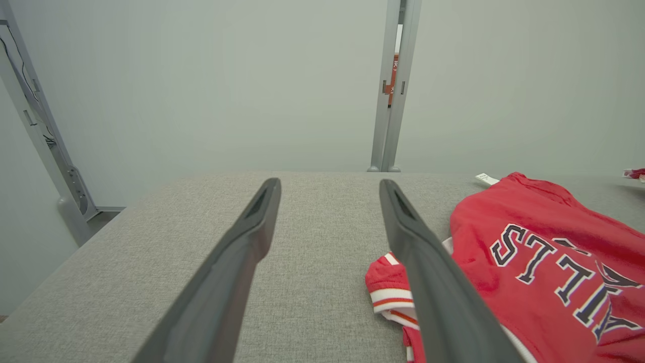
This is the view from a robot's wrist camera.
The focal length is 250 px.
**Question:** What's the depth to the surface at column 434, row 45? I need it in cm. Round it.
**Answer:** 64 cm

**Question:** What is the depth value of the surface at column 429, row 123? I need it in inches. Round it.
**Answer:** 29 in

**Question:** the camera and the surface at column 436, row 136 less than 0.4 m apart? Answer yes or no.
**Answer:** no

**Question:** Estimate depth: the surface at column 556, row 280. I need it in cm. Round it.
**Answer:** 20 cm

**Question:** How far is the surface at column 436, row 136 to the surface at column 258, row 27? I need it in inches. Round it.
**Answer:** 23 in

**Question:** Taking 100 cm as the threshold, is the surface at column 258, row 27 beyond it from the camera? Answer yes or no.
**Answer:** no

